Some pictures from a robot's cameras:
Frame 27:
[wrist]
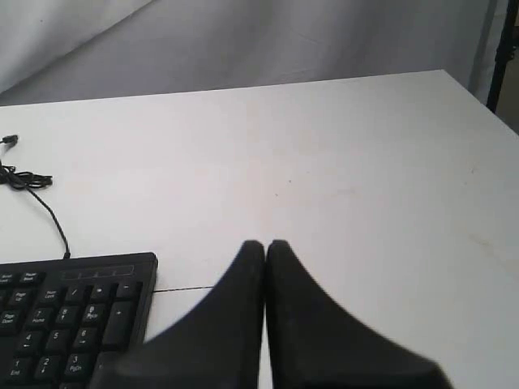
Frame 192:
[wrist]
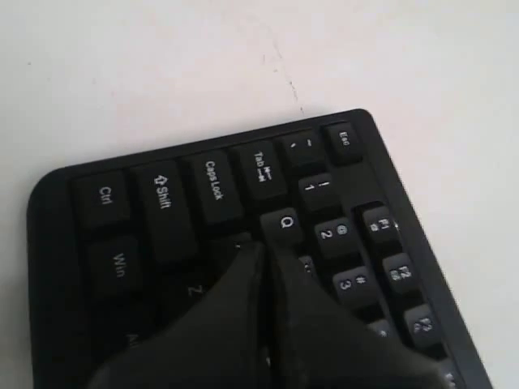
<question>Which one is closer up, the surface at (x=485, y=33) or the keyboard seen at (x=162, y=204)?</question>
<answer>the keyboard seen at (x=162, y=204)</answer>
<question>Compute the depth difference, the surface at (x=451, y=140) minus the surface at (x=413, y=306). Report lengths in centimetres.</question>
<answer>6.6 centimetres</answer>
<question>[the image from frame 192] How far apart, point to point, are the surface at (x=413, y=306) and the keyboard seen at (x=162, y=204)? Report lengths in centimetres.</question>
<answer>9.6 centimetres</answer>
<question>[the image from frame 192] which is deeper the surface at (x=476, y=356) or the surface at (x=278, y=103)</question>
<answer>the surface at (x=278, y=103)</answer>
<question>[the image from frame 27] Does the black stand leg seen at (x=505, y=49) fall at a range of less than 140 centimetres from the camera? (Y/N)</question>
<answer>Y</answer>
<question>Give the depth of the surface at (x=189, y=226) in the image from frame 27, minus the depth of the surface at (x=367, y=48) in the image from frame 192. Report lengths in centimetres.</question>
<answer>17.3 centimetres</answer>
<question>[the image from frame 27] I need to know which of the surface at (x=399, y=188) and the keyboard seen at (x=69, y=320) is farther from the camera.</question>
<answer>the surface at (x=399, y=188)</answer>
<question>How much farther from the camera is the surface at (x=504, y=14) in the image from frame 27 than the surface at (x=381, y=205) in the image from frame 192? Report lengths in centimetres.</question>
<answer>65.7 centimetres</answer>
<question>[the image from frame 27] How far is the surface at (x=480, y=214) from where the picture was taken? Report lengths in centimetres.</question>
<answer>38.4 centimetres</answer>
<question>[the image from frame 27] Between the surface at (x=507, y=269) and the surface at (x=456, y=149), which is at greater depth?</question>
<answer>the surface at (x=456, y=149)</answer>
